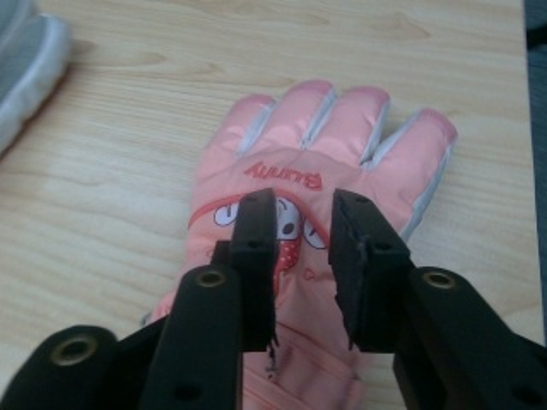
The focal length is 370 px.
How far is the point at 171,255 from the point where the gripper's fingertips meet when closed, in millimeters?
90

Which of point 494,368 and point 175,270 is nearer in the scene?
point 494,368

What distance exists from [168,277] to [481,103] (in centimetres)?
20.5

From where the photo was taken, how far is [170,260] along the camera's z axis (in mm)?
179

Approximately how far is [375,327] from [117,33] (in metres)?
0.253

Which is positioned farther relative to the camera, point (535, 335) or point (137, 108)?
point (137, 108)

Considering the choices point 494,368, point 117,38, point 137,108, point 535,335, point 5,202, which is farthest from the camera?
point 117,38

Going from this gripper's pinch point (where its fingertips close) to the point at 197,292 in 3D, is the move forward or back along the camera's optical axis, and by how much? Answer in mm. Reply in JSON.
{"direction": "back", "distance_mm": 46}

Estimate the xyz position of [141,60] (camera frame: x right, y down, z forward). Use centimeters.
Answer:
(-8.5, -9.2, 23.5)

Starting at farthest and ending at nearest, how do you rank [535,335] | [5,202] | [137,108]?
[137,108] > [5,202] > [535,335]

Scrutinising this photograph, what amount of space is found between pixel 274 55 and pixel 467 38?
130 mm

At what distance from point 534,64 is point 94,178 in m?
1.282

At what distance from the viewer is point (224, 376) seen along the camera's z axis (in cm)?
4.9

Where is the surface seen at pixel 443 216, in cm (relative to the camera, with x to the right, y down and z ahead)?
(8.7, 0.6, 19.2)

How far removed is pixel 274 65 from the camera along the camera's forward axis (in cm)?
23.4

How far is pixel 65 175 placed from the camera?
199 millimetres

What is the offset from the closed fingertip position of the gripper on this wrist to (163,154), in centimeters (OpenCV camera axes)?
(-6.8, -3.4, 9.2)

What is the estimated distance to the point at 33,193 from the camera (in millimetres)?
194

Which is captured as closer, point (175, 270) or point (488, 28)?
point (175, 270)

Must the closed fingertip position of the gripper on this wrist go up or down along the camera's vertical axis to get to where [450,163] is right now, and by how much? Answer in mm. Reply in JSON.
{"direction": "up", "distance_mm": 29}

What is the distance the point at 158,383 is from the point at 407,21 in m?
0.275

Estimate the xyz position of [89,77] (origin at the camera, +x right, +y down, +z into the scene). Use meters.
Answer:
(-0.115, -0.080, 0.229)

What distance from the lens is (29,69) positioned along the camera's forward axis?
0.197 metres

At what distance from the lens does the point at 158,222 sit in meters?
0.187

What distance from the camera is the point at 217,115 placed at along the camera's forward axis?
21.7cm

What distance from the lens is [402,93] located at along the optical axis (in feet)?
0.744

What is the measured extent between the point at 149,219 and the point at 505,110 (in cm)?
21.4
